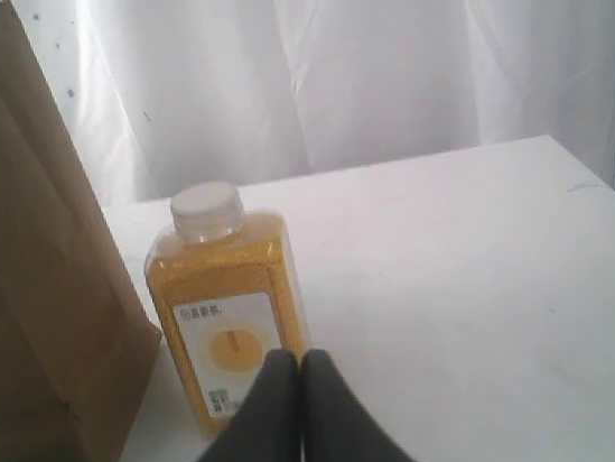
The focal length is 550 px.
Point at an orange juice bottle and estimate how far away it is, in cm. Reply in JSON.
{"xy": [223, 297], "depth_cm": 32.9}
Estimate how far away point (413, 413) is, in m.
0.357
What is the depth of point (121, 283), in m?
0.432
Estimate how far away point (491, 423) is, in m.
0.339
